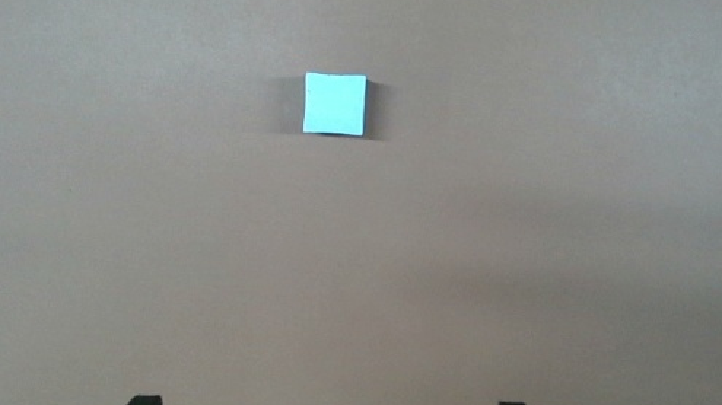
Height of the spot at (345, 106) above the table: 5.1 cm
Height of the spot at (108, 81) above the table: 0.0 cm
